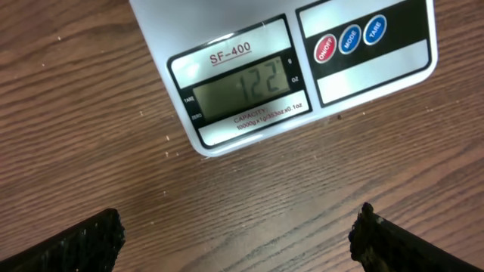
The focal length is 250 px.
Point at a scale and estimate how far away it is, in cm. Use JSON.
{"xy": [197, 18], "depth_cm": 12.7}
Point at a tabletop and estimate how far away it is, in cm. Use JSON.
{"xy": [76, 113], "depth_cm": 15.5}
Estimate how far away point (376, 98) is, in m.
0.15
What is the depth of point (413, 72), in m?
0.14
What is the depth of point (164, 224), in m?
0.17
